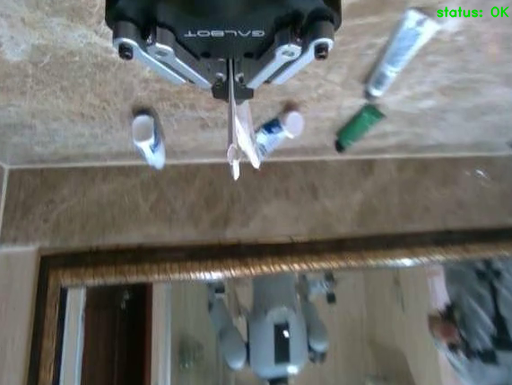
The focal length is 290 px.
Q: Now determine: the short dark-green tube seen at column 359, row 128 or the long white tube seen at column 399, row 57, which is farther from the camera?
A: The short dark-green tube
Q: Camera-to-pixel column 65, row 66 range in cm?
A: 33.9 cm
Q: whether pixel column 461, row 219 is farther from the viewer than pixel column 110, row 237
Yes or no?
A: Yes
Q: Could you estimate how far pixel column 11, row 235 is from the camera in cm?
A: 54.6 cm
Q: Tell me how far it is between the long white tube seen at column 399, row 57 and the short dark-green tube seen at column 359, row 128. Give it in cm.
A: 15.1 cm
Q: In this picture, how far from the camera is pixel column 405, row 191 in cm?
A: 64.7 cm
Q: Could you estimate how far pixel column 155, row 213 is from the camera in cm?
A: 58.2 cm
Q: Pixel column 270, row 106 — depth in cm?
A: 44.7 cm
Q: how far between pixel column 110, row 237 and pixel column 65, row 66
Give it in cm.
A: 29.4 cm
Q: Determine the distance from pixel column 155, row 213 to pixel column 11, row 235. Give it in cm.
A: 27.2 cm
